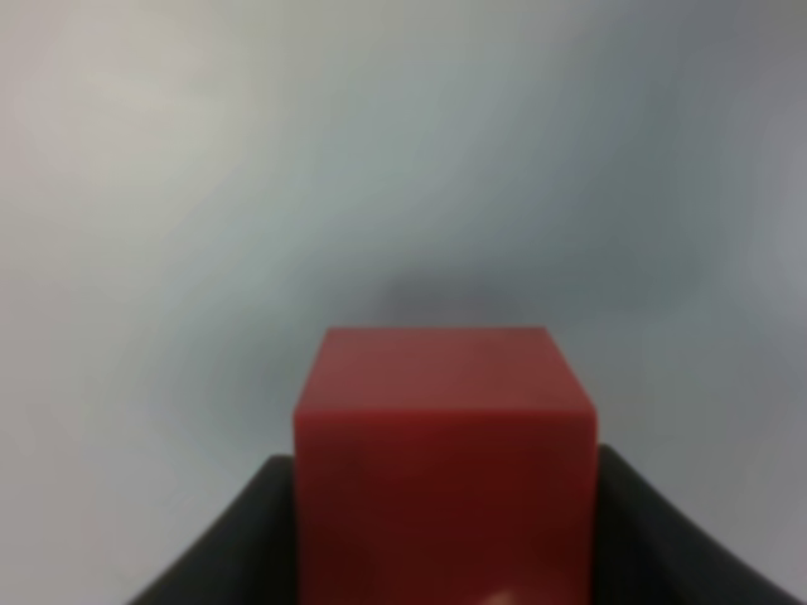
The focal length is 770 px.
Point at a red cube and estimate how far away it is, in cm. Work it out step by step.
Location: (447, 441)
Edges: (296, 466), (595, 466)
Size in the image = 595 - 296 = 299 px
Real size ~ 4.2 cm
Distance = focal length * real size / size in the image = 770 * 4.2 / 299 = 10.8 cm
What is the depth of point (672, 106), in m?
0.161
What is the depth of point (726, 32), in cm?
15.8
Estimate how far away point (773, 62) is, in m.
0.160
